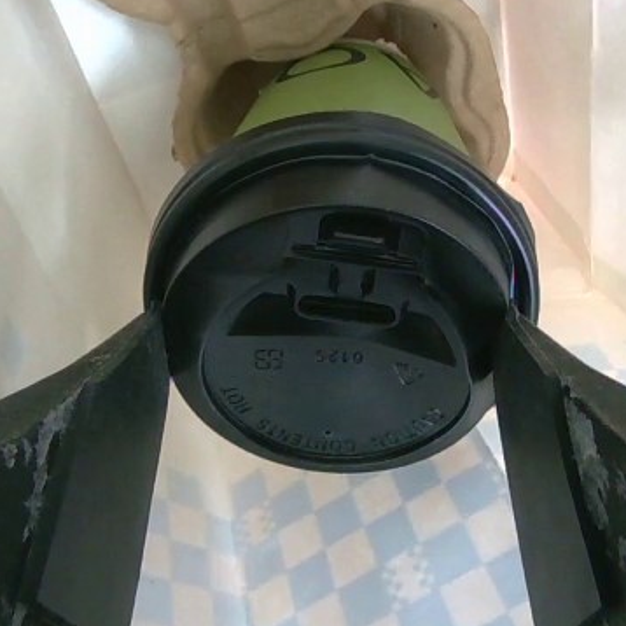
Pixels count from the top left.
width (the black lid): 7.3 centimetres
